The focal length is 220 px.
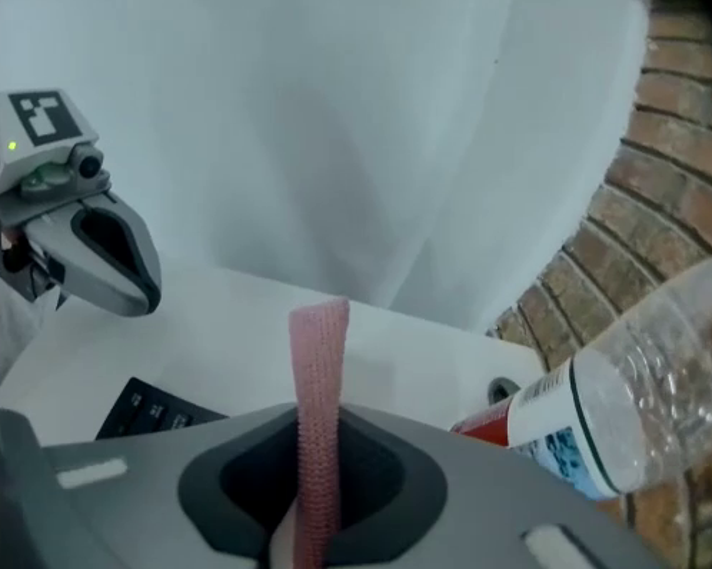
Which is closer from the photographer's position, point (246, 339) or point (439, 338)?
point (246, 339)

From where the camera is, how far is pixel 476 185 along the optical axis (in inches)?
10.38

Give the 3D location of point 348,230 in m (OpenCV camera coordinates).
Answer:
(-0.012, -0.085, 0.340)

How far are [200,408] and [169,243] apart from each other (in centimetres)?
34.6

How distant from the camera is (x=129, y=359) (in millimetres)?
120

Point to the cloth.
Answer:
(318,369)

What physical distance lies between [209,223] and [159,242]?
101 mm

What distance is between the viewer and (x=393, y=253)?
34.9cm

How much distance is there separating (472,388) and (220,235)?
443 millimetres

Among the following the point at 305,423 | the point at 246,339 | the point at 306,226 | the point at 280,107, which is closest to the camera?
the point at 305,423

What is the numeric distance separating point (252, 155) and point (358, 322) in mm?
291

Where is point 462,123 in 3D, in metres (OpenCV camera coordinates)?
(0.134, -0.194, 0.223)

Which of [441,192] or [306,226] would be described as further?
[306,226]

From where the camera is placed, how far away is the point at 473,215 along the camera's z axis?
0.29m

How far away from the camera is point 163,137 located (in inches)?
9.50

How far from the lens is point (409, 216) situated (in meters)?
0.31

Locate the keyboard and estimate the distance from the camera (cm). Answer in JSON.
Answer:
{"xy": [149, 409], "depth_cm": 8.8}

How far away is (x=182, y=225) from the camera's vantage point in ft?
1.07

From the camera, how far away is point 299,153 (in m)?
0.28
